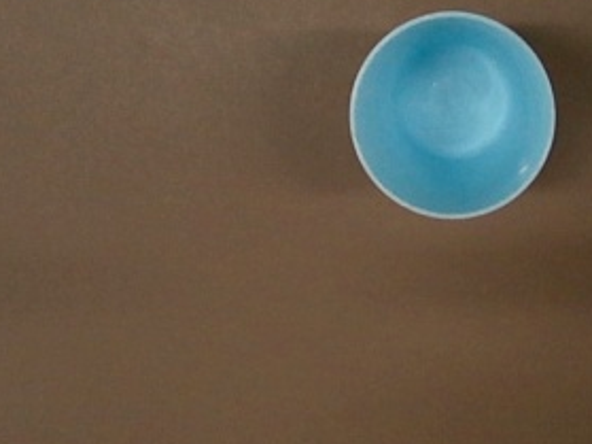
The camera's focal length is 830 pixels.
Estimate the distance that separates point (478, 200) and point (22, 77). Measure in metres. 0.230 metres
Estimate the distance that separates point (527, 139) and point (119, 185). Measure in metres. 0.201 metres
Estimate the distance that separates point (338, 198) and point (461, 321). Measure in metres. 0.086 metres
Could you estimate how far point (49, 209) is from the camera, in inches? 16.9 inches
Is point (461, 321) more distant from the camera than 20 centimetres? Yep
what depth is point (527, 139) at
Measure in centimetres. 32.9 centimetres
